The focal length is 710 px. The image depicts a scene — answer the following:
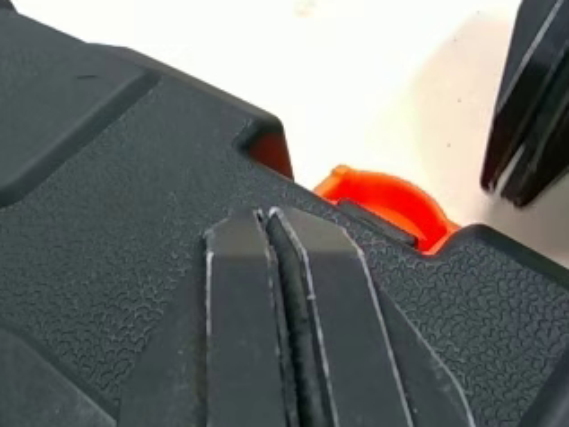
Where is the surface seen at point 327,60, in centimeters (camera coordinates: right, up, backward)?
(1.4, 5.1, -23.9)

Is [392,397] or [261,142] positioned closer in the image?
[392,397]

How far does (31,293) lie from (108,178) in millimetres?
29

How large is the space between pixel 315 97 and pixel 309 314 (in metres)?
0.164

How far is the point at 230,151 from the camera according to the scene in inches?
5.59

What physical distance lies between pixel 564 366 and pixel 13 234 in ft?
0.326

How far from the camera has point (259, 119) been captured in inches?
5.95

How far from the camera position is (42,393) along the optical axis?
10.7 cm

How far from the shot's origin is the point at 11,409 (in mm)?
106

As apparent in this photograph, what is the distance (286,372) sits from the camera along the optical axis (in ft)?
0.208

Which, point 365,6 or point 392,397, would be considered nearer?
point 392,397

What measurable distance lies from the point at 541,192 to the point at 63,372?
11.1 centimetres

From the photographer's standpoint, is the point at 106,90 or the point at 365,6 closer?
the point at 106,90

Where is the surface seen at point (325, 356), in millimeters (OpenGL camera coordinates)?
(4, -13, -63)

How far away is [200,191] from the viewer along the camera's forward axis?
133 millimetres

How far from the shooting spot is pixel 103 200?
13.4 centimetres

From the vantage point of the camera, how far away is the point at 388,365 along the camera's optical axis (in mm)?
64

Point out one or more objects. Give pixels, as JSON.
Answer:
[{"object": "latch", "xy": [381, 198]}]
